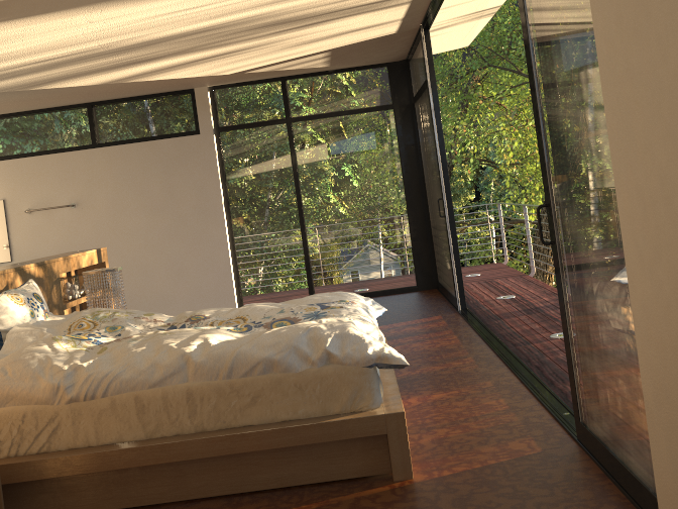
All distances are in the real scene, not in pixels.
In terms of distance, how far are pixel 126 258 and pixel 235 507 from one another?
638 centimetres

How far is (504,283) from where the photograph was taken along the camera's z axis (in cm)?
928

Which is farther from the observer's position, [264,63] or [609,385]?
[264,63]

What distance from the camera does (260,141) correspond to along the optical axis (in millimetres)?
9581

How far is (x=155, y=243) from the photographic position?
31.4 ft

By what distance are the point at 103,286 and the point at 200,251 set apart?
3.51 meters

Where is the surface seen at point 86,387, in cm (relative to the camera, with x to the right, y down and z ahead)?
(-103, 54, 368)

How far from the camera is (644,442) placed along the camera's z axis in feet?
9.27

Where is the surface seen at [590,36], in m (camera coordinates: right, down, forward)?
(0.78, -0.67, 2.72)

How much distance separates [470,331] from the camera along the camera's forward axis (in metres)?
6.73

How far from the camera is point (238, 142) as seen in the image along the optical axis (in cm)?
958

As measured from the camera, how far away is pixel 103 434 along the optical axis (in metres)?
3.68

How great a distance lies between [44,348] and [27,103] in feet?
14.2

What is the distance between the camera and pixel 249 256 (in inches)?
380

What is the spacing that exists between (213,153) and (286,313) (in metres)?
5.28

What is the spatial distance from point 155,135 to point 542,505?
7.28m

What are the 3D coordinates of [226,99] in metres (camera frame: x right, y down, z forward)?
(-1.22, -1.67, 9.55)

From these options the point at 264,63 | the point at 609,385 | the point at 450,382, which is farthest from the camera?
the point at 264,63

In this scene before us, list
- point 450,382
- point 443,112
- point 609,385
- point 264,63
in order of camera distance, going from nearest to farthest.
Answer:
point 609,385, point 450,382, point 264,63, point 443,112

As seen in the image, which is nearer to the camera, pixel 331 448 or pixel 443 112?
pixel 331 448

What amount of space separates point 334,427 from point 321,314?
2.67 feet

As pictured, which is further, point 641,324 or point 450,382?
point 450,382

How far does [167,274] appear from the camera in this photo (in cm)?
958
